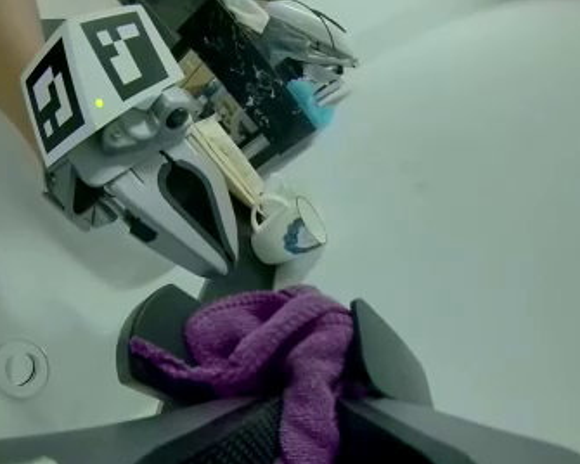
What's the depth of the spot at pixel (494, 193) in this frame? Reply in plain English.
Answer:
The scene depth at the spot at pixel (494, 193) is 247 millimetres.
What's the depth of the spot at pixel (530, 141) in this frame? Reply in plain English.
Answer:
The scene depth at the spot at pixel (530, 141) is 259 millimetres.
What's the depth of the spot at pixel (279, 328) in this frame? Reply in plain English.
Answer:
The scene depth at the spot at pixel (279, 328) is 100 millimetres.
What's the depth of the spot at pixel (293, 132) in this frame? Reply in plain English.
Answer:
The scene depth at the spot at pixel (293, 132) is 810 millimetres.
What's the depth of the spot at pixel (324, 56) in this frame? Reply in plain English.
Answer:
The scene depth at the spot at pixel (324, 56) is 976 millimetres.
